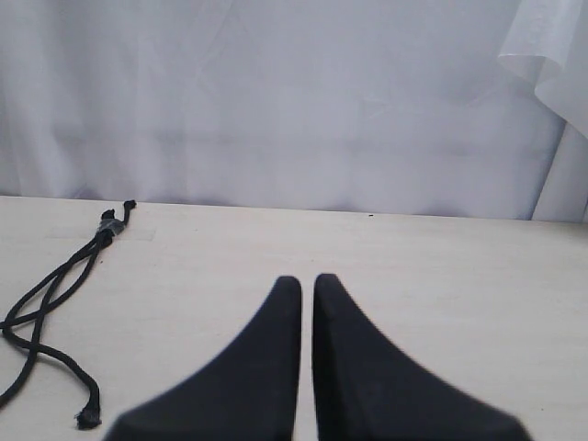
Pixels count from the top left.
* **pixel x=342, y=355–pixel x=472, y=73 distance (cm):** 66.1
* **pixel x=172, y=61 depth (cm):** 65.3
* **pixel x=120, y=393 depth from viewpoint (cm):** 38.0
* **pixel x=279, y=235 camera depth (cm):** 66.0
* **depth at pixel x=522, y=96 (cm):** 66.7
* **camera-to-pixel x=472, y=73 distance (cm):** 65.2
